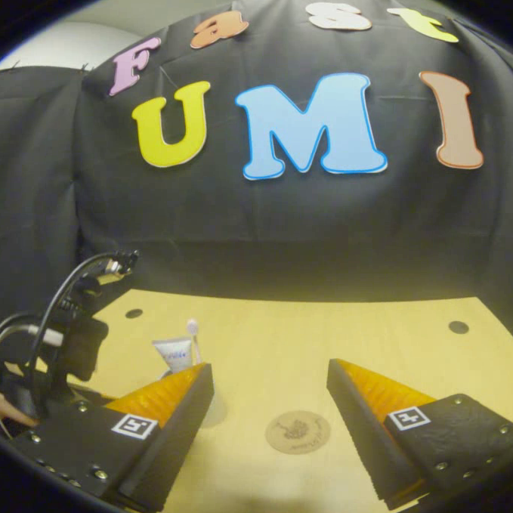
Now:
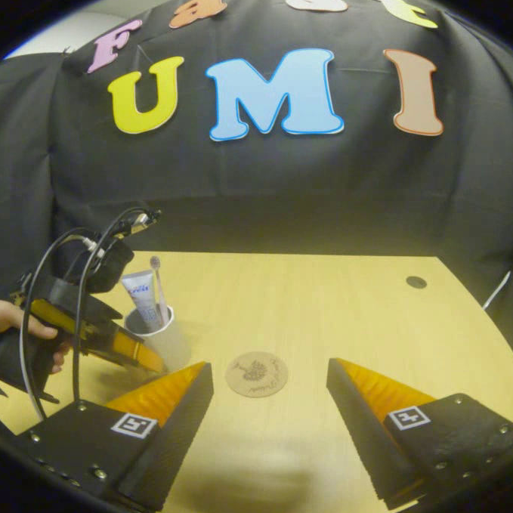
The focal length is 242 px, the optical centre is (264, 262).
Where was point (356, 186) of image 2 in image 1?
[399, 229]
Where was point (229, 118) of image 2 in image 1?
[263, 155]
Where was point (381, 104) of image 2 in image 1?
[422, 136]
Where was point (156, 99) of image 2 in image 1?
[183, 129]
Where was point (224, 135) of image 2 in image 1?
[258, 173]
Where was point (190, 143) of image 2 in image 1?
[222, 180]
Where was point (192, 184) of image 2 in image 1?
[225, 225]
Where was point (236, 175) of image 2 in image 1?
[273, 217]
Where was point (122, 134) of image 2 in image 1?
[150, 166]
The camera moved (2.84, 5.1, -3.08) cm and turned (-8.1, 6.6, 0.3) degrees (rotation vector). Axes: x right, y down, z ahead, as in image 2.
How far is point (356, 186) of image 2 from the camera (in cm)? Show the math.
In image 1: (399, 229)
Lens distortion: too large to triangulate
Depth by eye ~ 53.4 cm
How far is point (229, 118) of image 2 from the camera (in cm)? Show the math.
In image 1: (263, 155)
Lens distortion: too large to triangulate
Depth by eye ~ 53.1 cm
